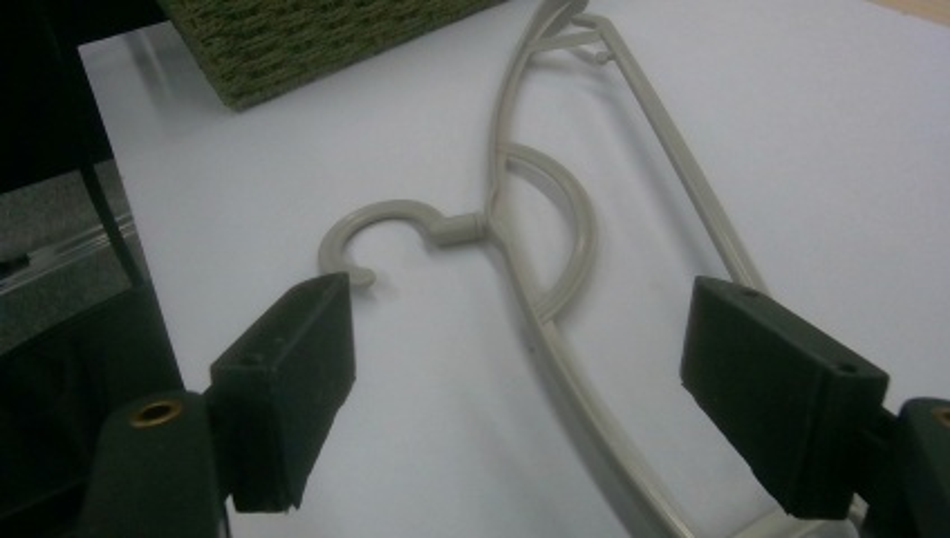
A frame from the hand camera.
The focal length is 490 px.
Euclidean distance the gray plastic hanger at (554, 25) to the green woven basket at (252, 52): 8 inches
